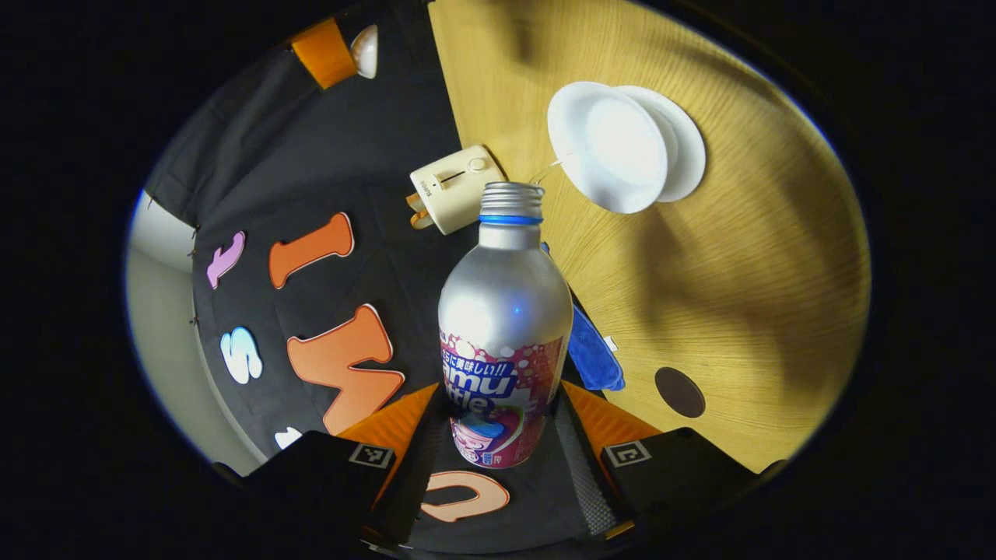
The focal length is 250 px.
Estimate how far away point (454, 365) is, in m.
0.10
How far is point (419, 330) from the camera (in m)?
0.53
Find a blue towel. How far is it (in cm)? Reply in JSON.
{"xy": [600, 368], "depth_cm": 41.0}
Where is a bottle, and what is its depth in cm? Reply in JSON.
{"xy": [506, 312], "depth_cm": 8.8}
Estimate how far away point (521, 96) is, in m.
0.23
